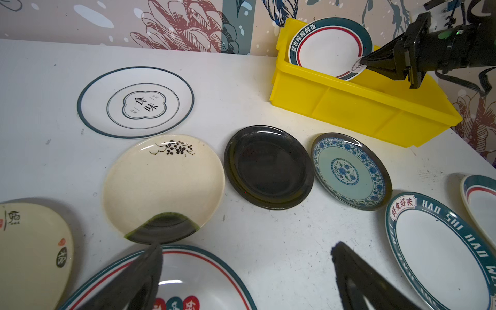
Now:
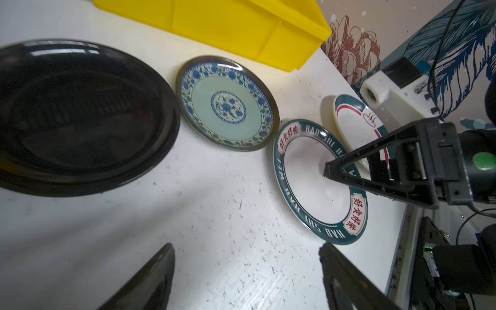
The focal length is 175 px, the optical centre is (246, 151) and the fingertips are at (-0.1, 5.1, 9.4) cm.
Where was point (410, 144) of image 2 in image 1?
out of view
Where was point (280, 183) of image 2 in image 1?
[393, 247]
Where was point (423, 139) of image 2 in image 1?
out of view
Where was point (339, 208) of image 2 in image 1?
[471, 302]
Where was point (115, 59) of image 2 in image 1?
[287, 139]
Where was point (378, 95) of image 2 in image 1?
out of view
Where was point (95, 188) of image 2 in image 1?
[267, 206]
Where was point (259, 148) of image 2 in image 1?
[371, 210]
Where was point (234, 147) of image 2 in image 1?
[349, 203]
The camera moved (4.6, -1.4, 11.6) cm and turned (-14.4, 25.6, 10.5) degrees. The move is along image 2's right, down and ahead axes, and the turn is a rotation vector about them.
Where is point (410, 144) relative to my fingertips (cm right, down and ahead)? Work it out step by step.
Same point in image 1: out of view, so can't triangulate
Estimated depth ≈ 14.5 cm
Right of the camera = (x − centre x) × depth ÷ focal length = (410 − 246) × 14.5 ÷ 175 = 13.6 cm
Down from the camera = (y − centre y) × depth ÷ focal length = (144 − 151) × 14.5 ÷ 175 = -0.6 cm
From the fingertips = (right, down, depth) − fingertips = (13.6, -0.6, 14.5) − (-0.1, 5.1, 9.4) = (13.7, -5.7, 5.1) cm
Would closing now pinch that exact spot? no
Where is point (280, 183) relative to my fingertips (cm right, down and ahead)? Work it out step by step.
Same point in image 1: (393, 247)
Lens distortion: small, but non-square pixels can throw off triangulation
Estimated depth ≈ 21.4 cm
Right of the camera ≈ 4.1 cm
Down from the camera ≈ 3.7 cm
From the fingertips = (right, down, depth) − fingertips = (4.1, 3.7, 21.4) − (-0.1, 5.1, 9.4) = (4.2, -1.4, 12.0) cm
Would closing now pinch that exact spot? no
